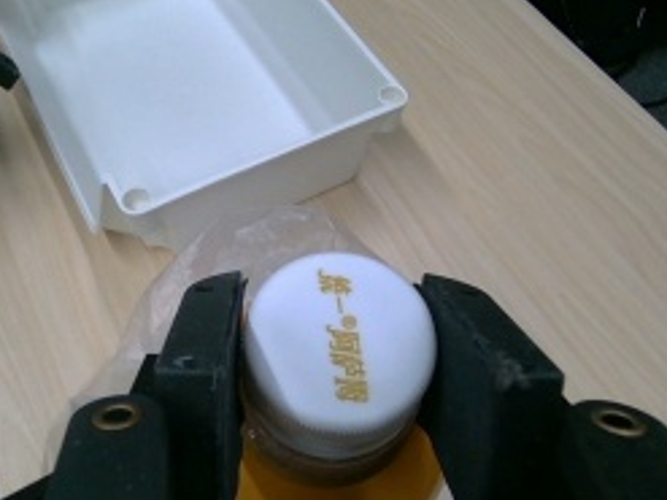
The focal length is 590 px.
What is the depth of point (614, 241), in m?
0.422
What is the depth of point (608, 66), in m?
1.499
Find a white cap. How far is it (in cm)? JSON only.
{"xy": [341, 347], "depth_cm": 8.2}
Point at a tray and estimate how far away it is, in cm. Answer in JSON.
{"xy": [106, 195], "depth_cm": 34.0}
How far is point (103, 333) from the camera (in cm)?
37.6
